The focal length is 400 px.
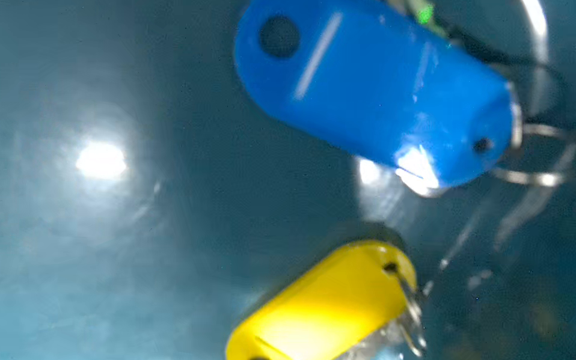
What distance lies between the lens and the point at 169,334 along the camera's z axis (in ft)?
0.327

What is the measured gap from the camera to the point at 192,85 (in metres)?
0.070

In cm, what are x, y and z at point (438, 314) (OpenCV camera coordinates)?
(3.9, 3.3, 10.2)

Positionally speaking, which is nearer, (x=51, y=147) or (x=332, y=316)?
(x=51, y=147)

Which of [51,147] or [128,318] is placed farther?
[128,318]

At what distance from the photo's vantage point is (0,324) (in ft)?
0.297

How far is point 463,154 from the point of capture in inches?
2.98

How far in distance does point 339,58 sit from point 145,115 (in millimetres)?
34

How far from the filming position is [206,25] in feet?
0.211

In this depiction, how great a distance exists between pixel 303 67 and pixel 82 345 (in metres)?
0.080

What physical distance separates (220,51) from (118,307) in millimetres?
60

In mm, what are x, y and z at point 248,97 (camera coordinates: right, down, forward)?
(-7, -14, 72)

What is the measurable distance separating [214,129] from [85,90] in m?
0.021

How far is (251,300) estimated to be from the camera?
0.099 meters

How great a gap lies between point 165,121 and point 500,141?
6.2 cm

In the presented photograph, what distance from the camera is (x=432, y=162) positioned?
0.077 meters

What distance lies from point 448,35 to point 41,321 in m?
0.100

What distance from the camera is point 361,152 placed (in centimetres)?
7.7

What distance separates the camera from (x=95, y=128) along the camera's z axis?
2.81 inches

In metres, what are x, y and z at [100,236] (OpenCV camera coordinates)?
(-0.037, 0.011, 0.084)

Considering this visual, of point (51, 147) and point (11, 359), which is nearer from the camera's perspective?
point (51, 147)
